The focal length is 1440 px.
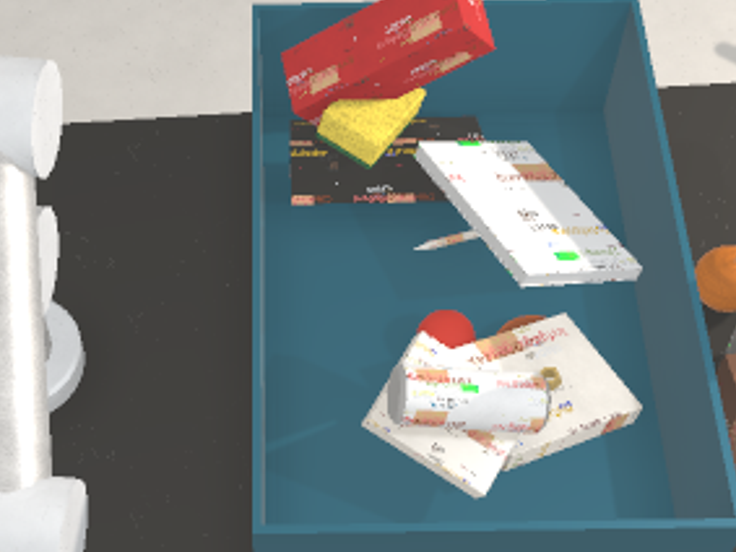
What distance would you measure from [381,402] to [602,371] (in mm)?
243

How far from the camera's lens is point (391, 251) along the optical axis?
1530mm

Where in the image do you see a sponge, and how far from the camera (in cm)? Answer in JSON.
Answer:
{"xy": [368, 126], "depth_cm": 144.7}

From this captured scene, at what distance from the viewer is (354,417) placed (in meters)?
1.412

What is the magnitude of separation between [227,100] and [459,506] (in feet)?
4.235

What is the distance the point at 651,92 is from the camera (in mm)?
1445

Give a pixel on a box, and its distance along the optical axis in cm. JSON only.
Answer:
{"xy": [391, 45], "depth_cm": 141.6}

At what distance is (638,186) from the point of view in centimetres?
149.4

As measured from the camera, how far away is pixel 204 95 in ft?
8.201

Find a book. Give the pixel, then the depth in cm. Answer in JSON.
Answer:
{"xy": [526, 214], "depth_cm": 140.6}

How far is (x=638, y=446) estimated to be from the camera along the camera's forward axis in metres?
1.406

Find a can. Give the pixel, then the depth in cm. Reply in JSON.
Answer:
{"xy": [469, 399], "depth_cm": 123.0}

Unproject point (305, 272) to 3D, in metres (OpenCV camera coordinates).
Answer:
(-0.066, -0.004, 1.510)

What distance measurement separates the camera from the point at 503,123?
5.370ft

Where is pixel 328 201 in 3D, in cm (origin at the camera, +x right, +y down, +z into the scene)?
(-4.2, -7.8, 151.7)

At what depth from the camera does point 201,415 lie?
1.410 m
